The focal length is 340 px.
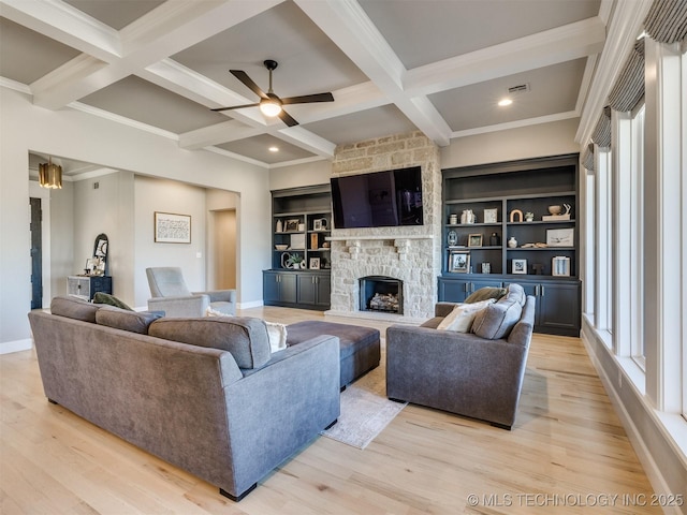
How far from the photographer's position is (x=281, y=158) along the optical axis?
6836mm

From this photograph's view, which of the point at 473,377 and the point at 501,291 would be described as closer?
the point at 473,377

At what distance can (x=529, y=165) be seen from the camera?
4.95 meters

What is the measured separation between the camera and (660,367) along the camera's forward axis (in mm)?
1683

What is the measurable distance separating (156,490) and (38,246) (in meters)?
7.32

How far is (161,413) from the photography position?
175cm

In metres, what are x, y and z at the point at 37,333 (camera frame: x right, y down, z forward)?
(-2.22, 0.55, 2.50)

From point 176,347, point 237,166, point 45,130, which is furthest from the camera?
point 237,166

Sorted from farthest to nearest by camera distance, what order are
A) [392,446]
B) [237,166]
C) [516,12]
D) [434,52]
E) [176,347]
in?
[237,166]
[434,52]
[516,12]
[392,446]
[176,347]

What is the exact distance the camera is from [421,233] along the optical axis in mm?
5426

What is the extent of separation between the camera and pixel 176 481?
1.73m

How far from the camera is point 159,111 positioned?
455 cm

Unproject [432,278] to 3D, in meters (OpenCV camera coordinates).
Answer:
(1.37, 0.32, 5.32)

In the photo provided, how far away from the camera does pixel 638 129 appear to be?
2.54 m

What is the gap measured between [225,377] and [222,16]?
98.5 inches

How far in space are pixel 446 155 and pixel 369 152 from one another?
1243 millimetres

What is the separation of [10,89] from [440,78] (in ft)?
15.4

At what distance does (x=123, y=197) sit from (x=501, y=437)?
6.75 meters

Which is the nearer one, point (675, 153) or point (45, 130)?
point (675, 153)

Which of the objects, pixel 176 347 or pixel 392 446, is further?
pixel 392 446

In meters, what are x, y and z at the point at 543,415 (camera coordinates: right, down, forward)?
(1.40, 1.10, 2.41)

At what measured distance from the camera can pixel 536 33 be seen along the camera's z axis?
2.98 meters

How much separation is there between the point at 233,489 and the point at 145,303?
5633 mm
